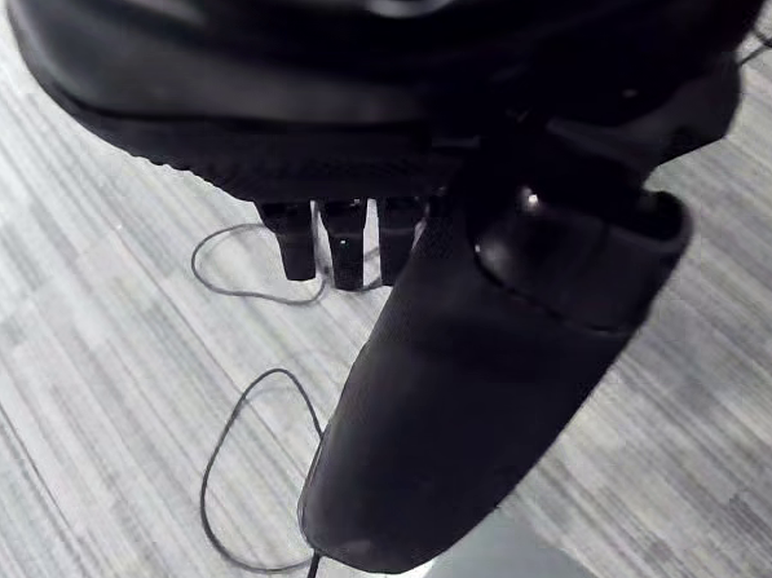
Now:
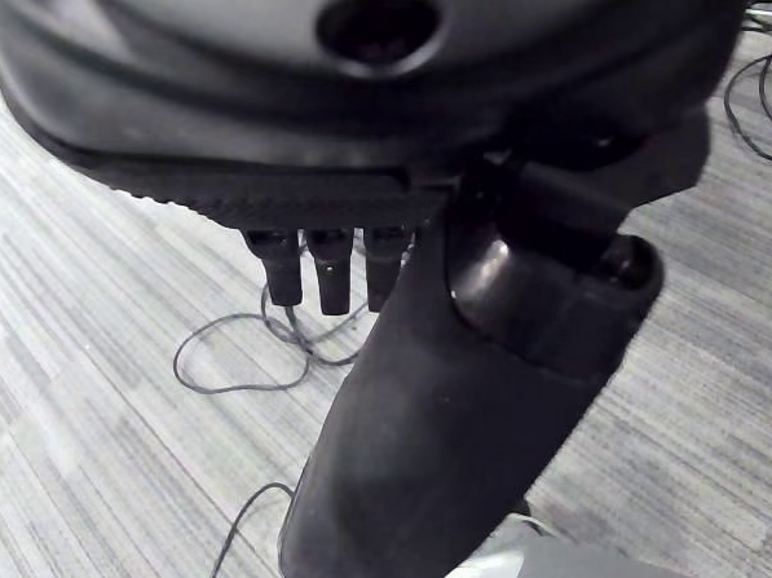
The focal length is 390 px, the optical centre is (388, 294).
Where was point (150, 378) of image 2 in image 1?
[184, 269]
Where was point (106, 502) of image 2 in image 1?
[134, 377]
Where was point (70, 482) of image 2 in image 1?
[97, 355]
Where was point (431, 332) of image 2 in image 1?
on the gripper
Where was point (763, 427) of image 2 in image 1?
[754, 405]
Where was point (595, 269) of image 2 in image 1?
on the gripper
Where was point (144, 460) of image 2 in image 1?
[174, 345]
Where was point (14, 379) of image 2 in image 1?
[39, 247]
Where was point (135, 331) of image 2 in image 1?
[170, 220]
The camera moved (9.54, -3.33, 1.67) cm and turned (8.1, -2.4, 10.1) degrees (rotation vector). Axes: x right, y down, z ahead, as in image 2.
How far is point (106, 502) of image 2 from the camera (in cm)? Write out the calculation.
Same point in image 1: (134, 377)
Lens distortion: small
Corrected for the turn = (134, 377) rotated by (-8.1, 2.4, -10.1) degrees = (169, 477)
Shift in x = 169 - 106 = 63 px
Pixels from centre = 169 - 388 = -219 px
Depth = (focal length * move right - pixels from centre * move ahead) / shift = (390 * 9.54 - (-219) * 1.67) / 63 = (3720.6 - (-365.73)) / 63 = 4086.33 / 63 = 64.9 cm
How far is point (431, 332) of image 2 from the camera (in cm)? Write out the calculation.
Same point in image 1: it moves with the camera, so can't triangulate
Depth by eye ≈ 6.7 cm
